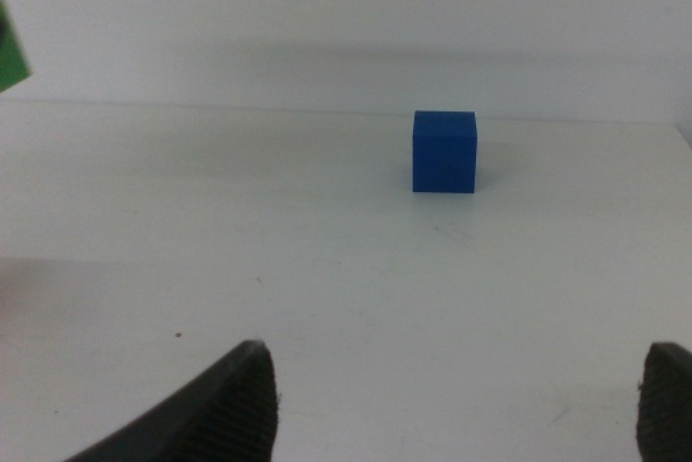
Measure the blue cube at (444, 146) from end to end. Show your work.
Physical size ≈ 6.7 cm
Endpoints: (444, 112), (444, 192)
Size in the image = 192 - 112 = 80 px
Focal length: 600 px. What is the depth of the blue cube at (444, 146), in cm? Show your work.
Depth = focal length × physical size / size in the image = 600 × 6.7 / 80 = 50.2 cm
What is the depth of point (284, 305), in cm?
37.1
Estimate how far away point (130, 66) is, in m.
0.64
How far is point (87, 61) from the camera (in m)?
0.64
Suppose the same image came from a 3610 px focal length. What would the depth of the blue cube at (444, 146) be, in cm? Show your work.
Depth = focal length × physical size / size in the image = 3610 × 6.7 / 80 = 302.3 cm
